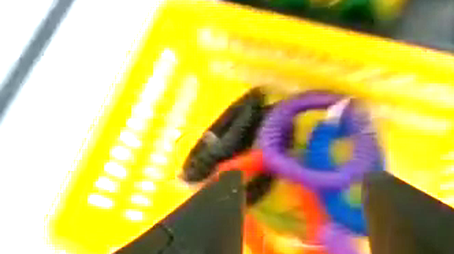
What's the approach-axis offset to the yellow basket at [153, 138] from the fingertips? 91 mm
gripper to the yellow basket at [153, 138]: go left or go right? Left
